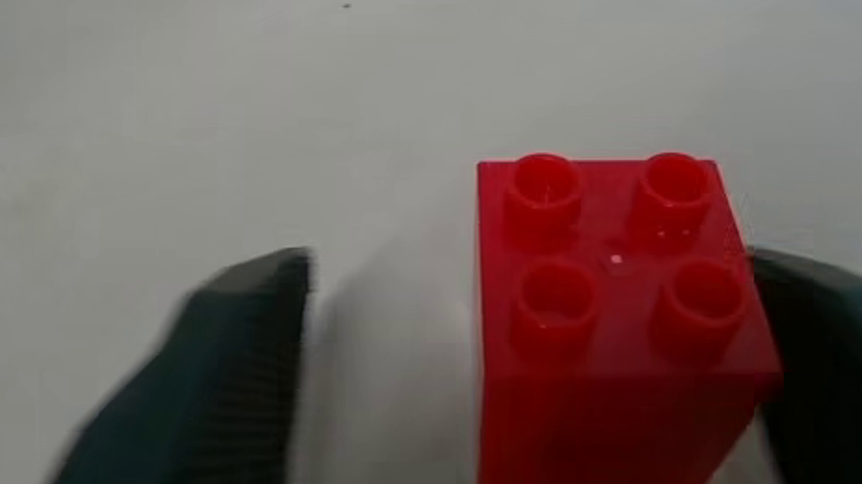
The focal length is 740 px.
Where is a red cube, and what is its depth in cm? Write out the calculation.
Location: (626, 313)
Endpoints: (483, 329), (767, 326)
Apparent size = √((767 - 483)² + (329 - 326)²) = 284 px
Actual size ≈ 3.0 cm
Depth = focal length · actual size / apparent size = 740 · 3.0 / 284 = 7.8 cm
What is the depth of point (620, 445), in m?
0.086
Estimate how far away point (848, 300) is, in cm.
7.7
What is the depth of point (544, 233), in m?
0.085
